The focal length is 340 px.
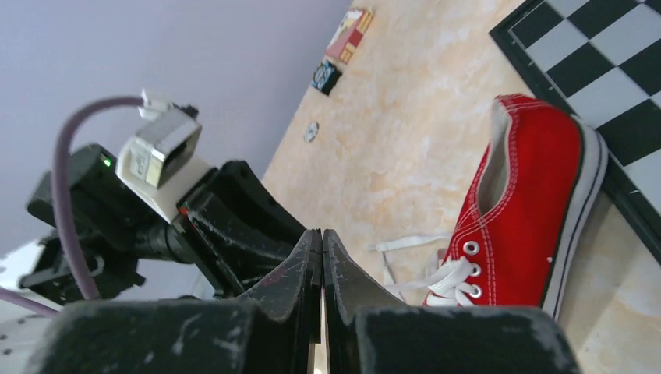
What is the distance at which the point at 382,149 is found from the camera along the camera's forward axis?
17.57 inches

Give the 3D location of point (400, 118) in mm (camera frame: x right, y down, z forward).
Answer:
(91, -92, 439)

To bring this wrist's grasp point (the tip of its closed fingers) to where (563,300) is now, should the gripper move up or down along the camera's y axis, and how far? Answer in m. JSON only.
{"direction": "down", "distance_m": 0.059}

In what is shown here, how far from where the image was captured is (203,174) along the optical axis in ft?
0.857

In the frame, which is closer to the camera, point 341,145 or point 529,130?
point 529,130

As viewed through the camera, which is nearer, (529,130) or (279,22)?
(529,130)

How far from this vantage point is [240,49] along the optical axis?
66.1 centimetres

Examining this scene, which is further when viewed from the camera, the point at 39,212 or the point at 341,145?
the point at 341,145

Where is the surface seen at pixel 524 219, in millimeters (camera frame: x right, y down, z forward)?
(125, 19, 217)

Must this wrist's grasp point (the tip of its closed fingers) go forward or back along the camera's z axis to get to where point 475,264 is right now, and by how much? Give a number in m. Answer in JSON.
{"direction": "forward", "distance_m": 0.078}

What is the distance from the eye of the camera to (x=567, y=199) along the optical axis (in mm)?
214

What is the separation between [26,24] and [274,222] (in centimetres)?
56.8

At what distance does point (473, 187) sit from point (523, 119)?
2.15 inches

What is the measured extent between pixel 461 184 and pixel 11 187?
2.405 feet

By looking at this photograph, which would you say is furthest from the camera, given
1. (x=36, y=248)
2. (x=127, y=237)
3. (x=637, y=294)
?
(x=36, y=248)

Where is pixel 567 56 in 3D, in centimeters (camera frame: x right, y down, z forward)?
(19.4, -10.9, 27.3)

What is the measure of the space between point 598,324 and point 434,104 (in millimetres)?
266

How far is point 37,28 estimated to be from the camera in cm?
52.3

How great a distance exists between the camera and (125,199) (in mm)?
268

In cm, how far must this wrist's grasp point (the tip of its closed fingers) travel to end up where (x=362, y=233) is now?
28.1

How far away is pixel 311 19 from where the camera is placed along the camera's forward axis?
0.695m

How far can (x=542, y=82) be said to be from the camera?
28.3 cm

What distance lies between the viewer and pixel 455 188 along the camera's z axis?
34.0 cm

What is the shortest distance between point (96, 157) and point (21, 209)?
52.1 centimetres

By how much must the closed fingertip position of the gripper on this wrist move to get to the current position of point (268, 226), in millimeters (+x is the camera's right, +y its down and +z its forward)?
(-46, 9, 121)

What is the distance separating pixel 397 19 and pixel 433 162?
0.903ft

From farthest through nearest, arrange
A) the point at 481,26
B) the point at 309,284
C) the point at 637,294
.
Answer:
the point at 481,26, the point at 637,294, the point at 309,284
